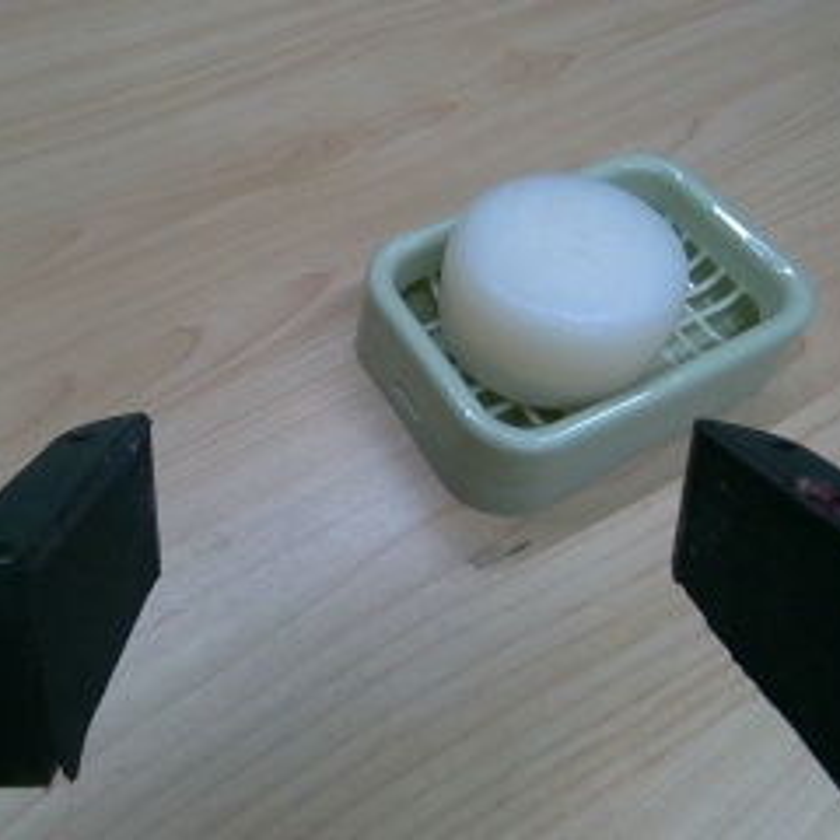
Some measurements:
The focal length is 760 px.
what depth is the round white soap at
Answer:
roughly 19.5 cm
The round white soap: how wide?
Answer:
roughly 6.2 cm
